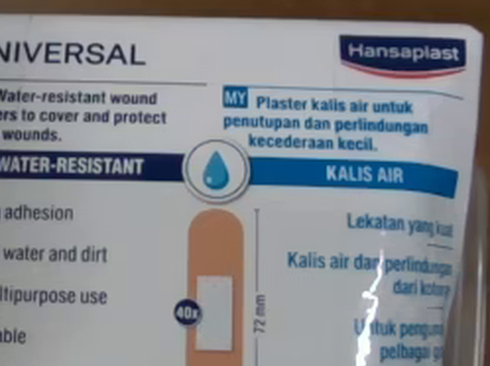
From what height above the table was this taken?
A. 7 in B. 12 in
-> B.
